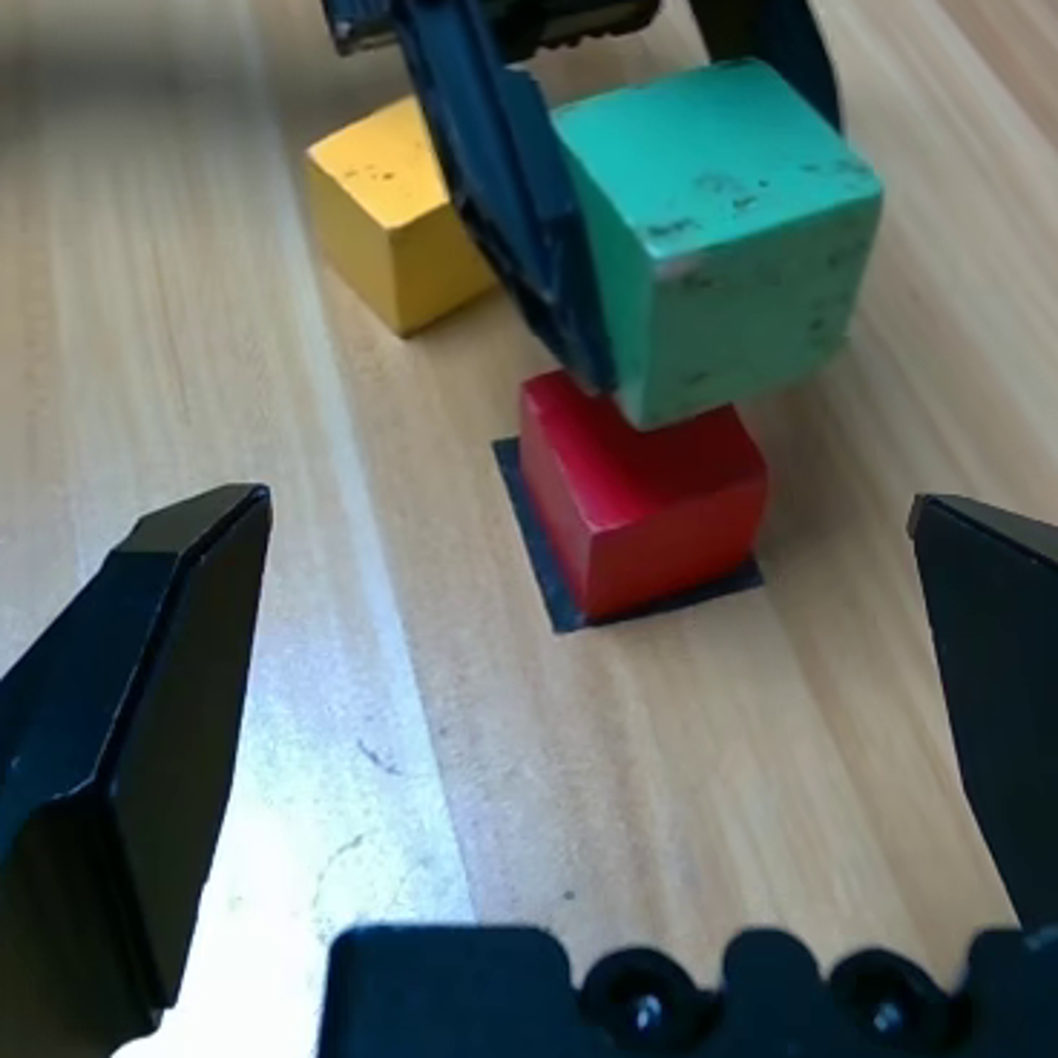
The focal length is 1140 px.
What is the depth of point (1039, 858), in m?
0.099
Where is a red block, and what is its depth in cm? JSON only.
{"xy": [648, 516], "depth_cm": 22.5}
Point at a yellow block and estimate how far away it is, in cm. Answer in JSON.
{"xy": [392, 237], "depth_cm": 27.0}
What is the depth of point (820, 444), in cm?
27.4
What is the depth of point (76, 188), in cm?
33.3
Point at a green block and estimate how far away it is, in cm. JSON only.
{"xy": [731, 208], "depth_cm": 18.0}
